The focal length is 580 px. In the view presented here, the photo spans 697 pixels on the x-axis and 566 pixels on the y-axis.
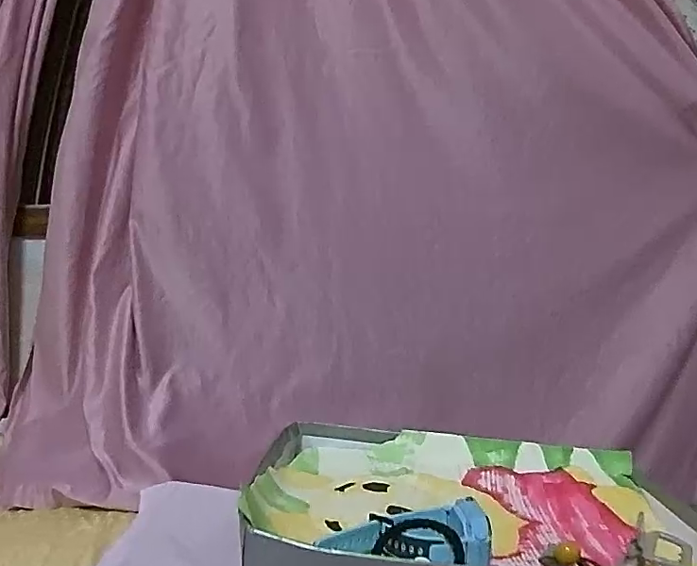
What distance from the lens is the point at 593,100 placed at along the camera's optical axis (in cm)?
115.8

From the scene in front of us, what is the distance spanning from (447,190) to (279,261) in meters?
0.36

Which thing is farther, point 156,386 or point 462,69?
point 462,69

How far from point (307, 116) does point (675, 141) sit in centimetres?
80.5

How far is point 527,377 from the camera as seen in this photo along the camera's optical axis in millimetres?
1141

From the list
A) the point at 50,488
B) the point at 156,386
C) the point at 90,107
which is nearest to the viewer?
the point at 50,488

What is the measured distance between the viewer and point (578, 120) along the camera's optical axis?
116.4cm

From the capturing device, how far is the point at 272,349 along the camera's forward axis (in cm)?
109.0

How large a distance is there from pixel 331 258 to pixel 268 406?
0.31 m

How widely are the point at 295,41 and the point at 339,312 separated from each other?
23.45 inches

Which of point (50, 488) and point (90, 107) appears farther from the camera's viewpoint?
point (90, 107)

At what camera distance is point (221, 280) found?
1.09 meters

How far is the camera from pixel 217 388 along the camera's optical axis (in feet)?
3.40

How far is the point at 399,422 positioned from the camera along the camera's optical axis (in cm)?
111.4

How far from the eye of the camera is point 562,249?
1160 mm

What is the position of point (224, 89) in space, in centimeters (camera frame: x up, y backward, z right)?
(40.5, -112.2, -24.5)

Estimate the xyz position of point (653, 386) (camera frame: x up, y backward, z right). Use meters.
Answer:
(-0.188, -1.111, 0.650)

